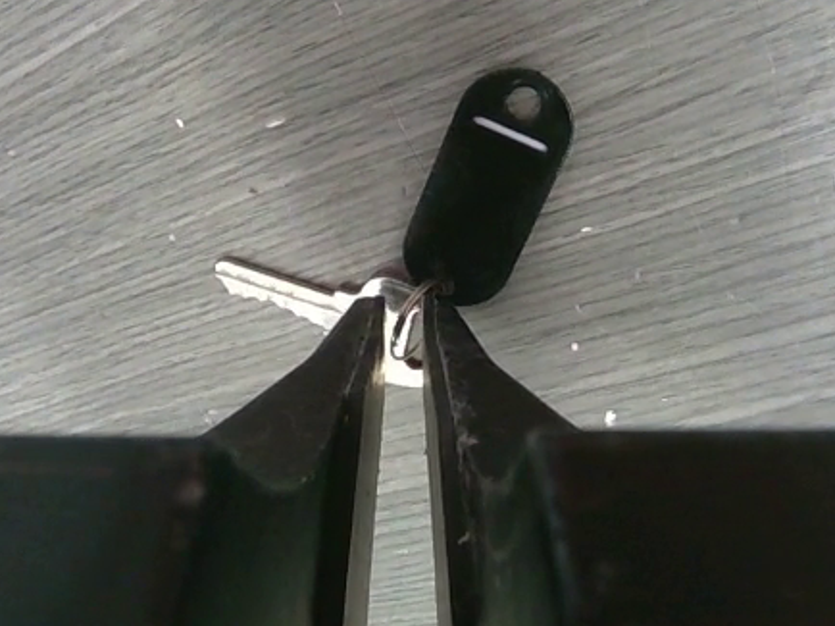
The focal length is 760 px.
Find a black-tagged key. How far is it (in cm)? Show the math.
Pixel: (510, 131)
Opposite edges: (447, 281), (536, 72)
Span in pixels = √((536 − 447)² + (281 − 72)²) = 227 px
Real span ≈ 4.4 cm
Depth = focal length × real span / span in pixels = 760 × 4.4 / 227 = 14.7 cm
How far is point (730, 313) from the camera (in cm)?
14.1
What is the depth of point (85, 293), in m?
0.178
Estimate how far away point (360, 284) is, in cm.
15.9
